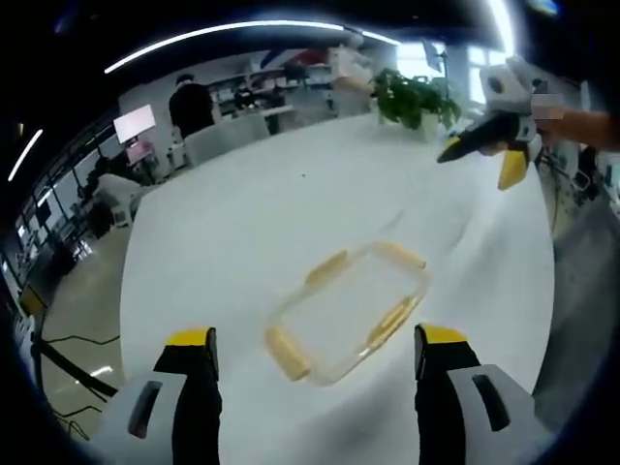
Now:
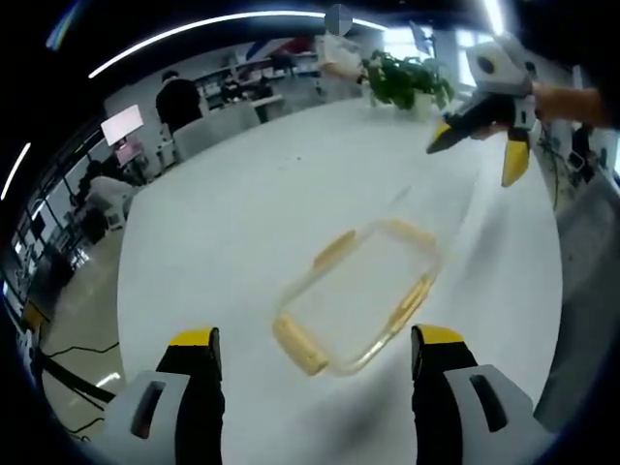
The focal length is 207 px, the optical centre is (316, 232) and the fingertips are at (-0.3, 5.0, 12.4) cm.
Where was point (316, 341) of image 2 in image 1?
[303, 350]
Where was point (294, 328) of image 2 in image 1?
[284, 338]
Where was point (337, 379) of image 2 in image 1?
[318, 386]
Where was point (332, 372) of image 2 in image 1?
[314, 380]
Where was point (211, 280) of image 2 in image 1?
[212, 285]
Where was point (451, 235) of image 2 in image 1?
[442, 257]
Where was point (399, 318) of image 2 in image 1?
[379, 335]
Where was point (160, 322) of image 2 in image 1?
[161, 322]
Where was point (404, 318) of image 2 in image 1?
[384, 336]
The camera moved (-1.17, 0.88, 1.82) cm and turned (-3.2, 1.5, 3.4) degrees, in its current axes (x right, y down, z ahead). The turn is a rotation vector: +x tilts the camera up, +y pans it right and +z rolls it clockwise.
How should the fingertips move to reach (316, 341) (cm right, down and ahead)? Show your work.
In image 1: (303, 350)
Lens distortion: too large to triangulate
Depth by eye ≈ 17.1 cm
Right of the camera ≈ 0.1 cm
Down from the camera ≈ 10.0 cm
From the fingertips = (right, down, depth) − fingertips = (0.1, 10.0, 17.1) − (-0.3, 5.0, 12.4) = (0.4, 5.0, 4.7) cm
Is that point where the fingertips would close? no
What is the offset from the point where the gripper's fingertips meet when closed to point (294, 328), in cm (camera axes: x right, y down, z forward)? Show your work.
In image 1: (284, 338)
Lens distortion: small
Corrected for the turn = (284, 338) rotated by (3.2, -1.5, -3.4) degrees = (285, 326)
Shift in x = 285 − 294 = -9 px, too small to triangulate
Depth by eye ≈ 18.0 cm
Right of the camera ≈ -2.0 cm
Down from the camera ≈ 9.1 cm
From the fingertips = (right, down, depth) − fingertips = (-2.0, 9.1, 18.0) − (-0.3, 5.0, 12.4) = (-1.7, 4.1, 5.6) cm
Is that point where the fingertips would close? no
